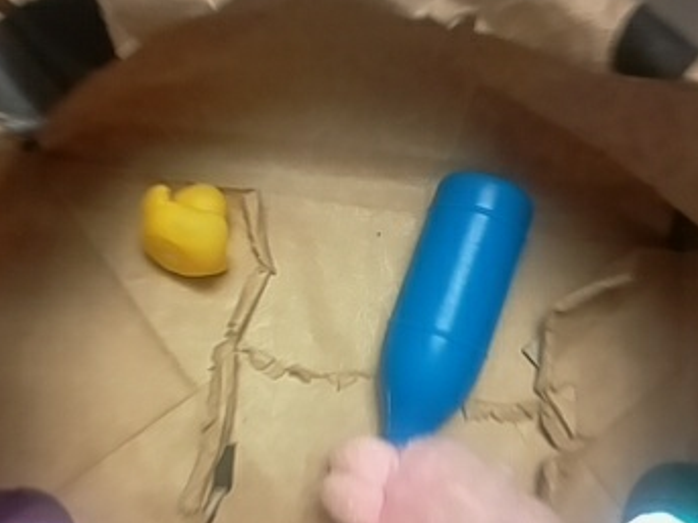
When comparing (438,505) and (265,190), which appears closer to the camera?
(438,505)

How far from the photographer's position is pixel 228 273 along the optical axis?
235mm

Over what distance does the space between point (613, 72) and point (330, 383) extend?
12.7cm

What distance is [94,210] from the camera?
23.9 centimetres

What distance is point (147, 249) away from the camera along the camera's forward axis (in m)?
0.227

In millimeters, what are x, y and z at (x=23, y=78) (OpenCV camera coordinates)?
(-74, -42, 150)

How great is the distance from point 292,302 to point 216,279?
0.091ft

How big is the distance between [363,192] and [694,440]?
5.62 inches

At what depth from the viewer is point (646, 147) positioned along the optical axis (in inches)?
7.40

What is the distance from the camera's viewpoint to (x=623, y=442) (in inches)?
8.86

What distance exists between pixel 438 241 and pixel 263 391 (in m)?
0.076

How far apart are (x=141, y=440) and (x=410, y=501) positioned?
9.1 cm

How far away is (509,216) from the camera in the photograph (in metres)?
0.218

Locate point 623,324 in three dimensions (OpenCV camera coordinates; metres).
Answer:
(0.097, 0.022, 0.236)

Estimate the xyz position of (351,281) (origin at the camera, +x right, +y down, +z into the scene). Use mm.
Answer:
(1, 7, 238)

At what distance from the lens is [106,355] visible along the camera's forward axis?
0.729 ft

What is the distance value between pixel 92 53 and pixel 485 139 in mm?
134

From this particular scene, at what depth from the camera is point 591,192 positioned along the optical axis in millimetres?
244

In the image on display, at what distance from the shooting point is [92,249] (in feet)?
0.768
